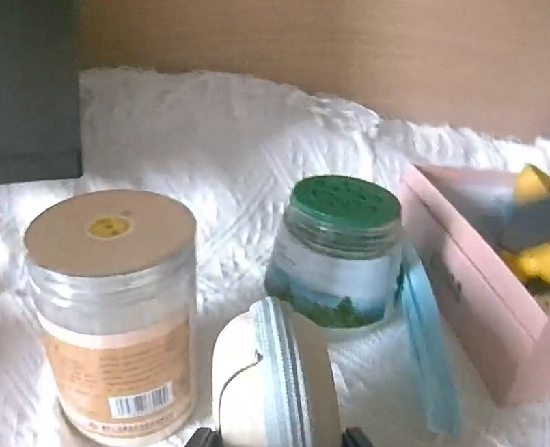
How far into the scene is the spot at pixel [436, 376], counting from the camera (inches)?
It's 9.3 in away.

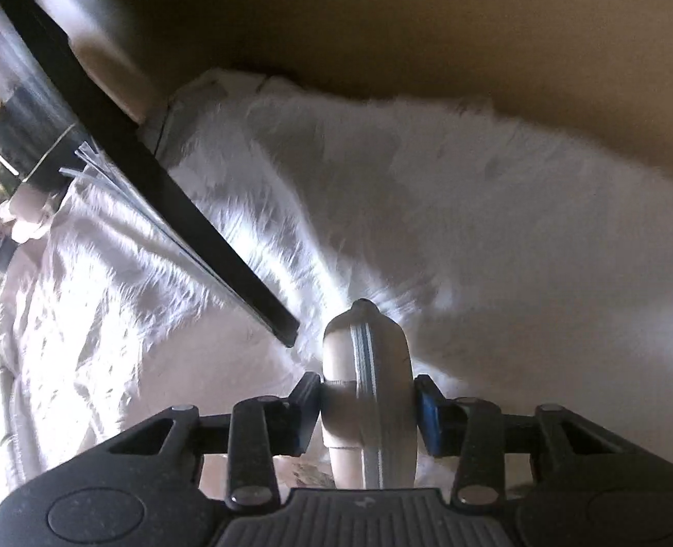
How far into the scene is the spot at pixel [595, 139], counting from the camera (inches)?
It's 4.5 in away.

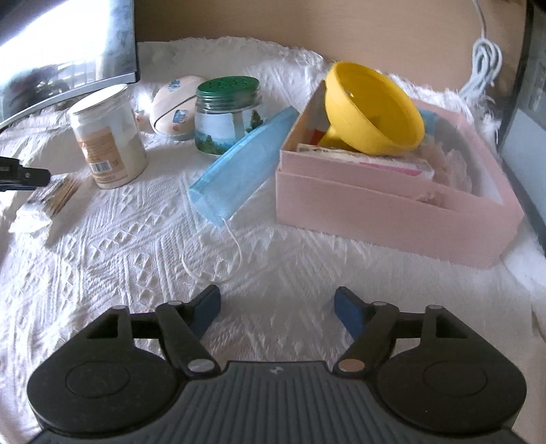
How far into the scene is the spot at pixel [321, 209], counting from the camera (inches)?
It's 7.1 in away.

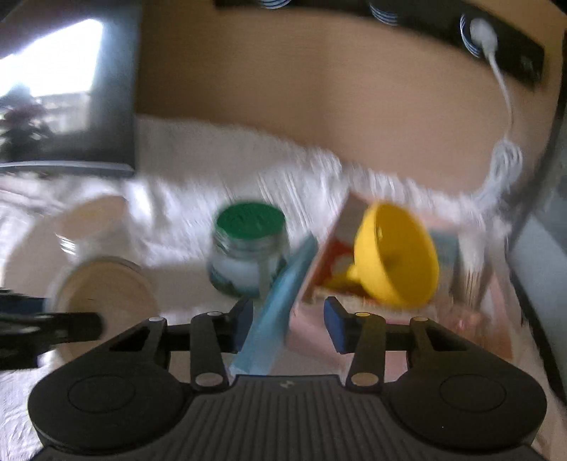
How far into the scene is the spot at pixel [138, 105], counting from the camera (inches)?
It's 13.2 in away.

